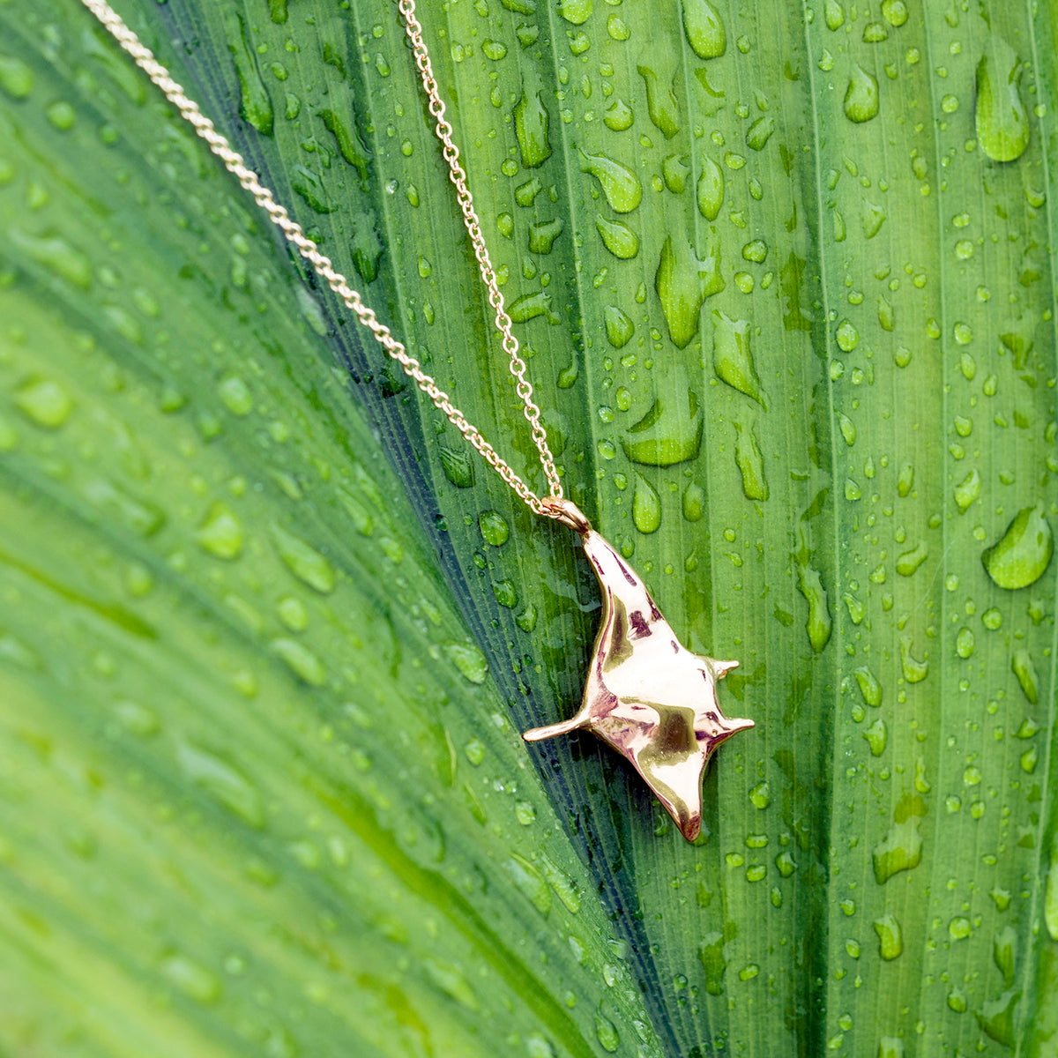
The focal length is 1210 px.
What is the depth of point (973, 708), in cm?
9.0
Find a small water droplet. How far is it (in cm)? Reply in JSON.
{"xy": [666, 432], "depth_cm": 9.0}
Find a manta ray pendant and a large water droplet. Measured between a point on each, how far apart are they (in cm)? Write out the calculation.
Manta ray pendant: pixel (645, 684), depth: about 8.9 cm
Large water droplet: pixel (1000, 104), depth: about 9.2 cm
Gap across the image: about 5.1 cm
Depth gap = 9.2 - 8.9 = 0.3 cm
Total distance = sqrt(gap across the image^2 + depth gap^2) = sqrt(5.1^2 + 0.3^2) = 5.1 cm
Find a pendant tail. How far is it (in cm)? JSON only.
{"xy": [555, 729], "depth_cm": 8.6}
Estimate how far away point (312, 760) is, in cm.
6.9
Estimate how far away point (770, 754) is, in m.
0.090
